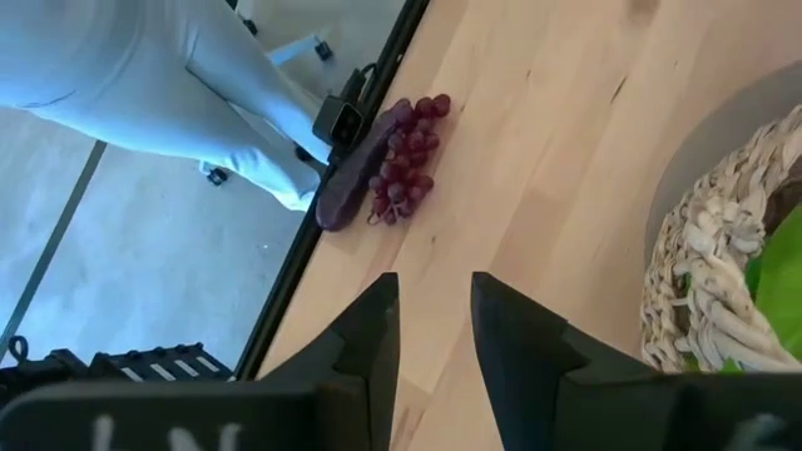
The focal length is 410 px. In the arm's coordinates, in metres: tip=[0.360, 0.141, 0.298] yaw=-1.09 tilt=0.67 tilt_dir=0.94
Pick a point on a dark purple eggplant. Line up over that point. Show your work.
Dark purple eggplant: at (354, 177)
Where the gripper would land: (512, 312)
Offset right in the image: about -0.154 m
Offset up in the image: about 0.141 m
Image right, in the arm's axes = (cos(yaw), sin(yaw)) = (cos(-1.09), sin(-1.09)) = (0.462, -0.887)
Image up, in the arm's axes = (-sin(yaw), cos(yaw)) = (0.887, 0.462)
Move = offset right * image right + offset up * image up = -0.154 * (0.462, -0.887) + 0.141 * (0.887, 0.462) = (0.054, 0.202) m
Target = tip + move = (0.360, 0.141) + (0.054, 0.202) = (0.414, 0.343) m
Length of the move = sqrt(0.054^2 + 0.202^2) = 0.209 m
Lined up to begin with (within 0.02 m)? 0.209 >= 0.02, so no
